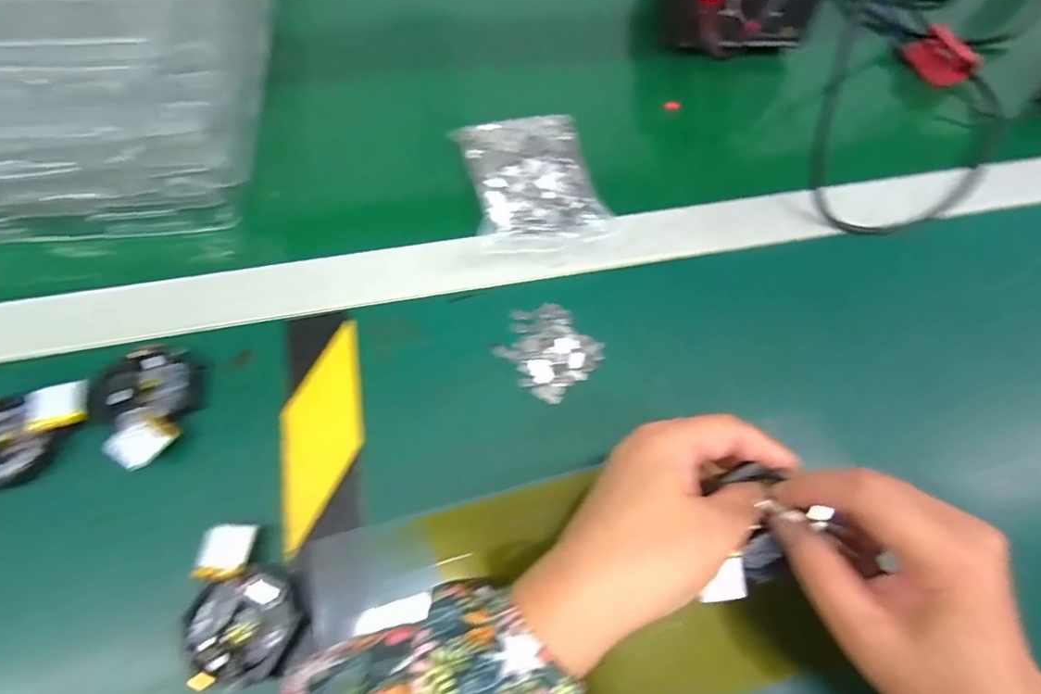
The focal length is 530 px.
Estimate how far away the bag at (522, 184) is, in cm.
37.6
